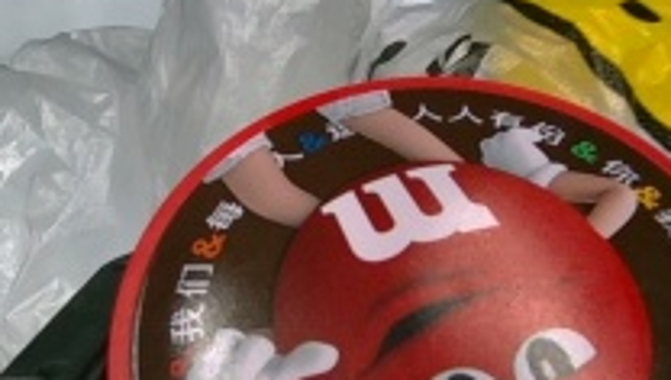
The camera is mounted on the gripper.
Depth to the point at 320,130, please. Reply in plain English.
It's 8.5cm away.
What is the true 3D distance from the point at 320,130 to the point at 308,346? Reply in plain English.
2.8cm
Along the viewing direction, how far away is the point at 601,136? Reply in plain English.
It's roughly 8.3cm from the lens.
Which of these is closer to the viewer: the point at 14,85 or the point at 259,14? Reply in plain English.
The point at 259,14 is closer to the camera.
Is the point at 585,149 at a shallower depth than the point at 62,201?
yes
